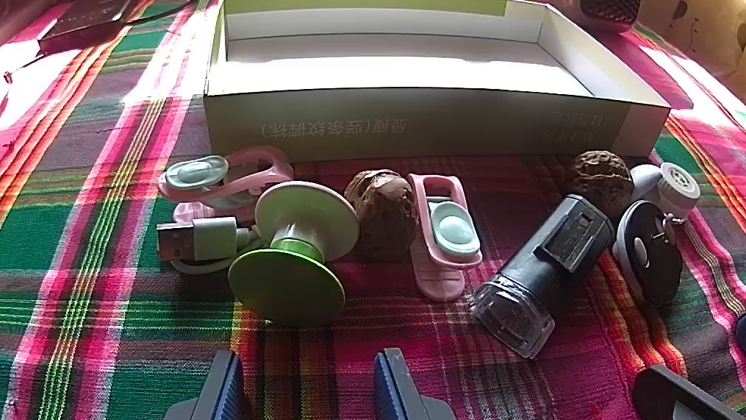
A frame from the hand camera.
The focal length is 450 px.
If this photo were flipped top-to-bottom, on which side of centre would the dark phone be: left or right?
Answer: Left
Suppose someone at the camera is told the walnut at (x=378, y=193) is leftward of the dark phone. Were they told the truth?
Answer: No
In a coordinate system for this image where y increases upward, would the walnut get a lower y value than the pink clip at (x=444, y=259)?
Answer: No
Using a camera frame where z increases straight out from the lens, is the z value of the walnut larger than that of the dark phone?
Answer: No
